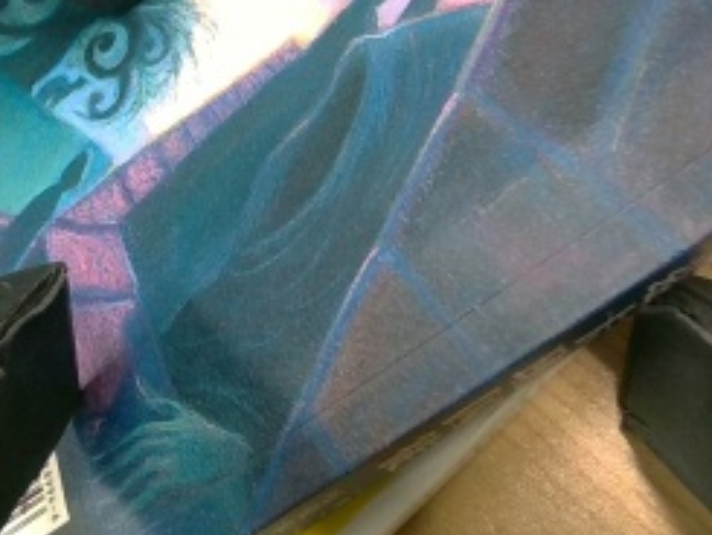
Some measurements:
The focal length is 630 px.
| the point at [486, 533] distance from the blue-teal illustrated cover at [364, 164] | 6.5 centimeters |
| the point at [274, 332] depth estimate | 9.9 centimeters |
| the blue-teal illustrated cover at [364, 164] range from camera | 10.6 centimeters |
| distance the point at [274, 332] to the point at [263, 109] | 4.9 centimeters |
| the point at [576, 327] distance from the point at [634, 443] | 2.8 centimeters |
